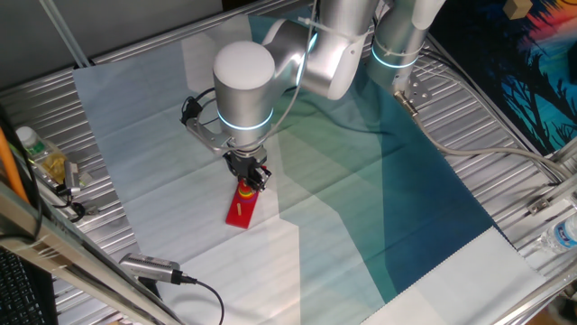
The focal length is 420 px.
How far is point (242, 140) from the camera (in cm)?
76.2
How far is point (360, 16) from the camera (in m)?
0.650
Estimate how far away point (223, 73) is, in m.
0.616
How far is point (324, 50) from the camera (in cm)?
68.5
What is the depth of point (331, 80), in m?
0.698
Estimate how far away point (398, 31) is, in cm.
98.9
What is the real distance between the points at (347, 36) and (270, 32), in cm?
12.9
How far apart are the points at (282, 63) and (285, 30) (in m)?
0.076
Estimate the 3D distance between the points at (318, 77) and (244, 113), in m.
0.139
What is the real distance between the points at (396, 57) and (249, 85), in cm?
56.4
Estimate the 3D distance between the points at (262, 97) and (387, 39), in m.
0.498
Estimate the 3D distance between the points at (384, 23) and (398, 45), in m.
0.063
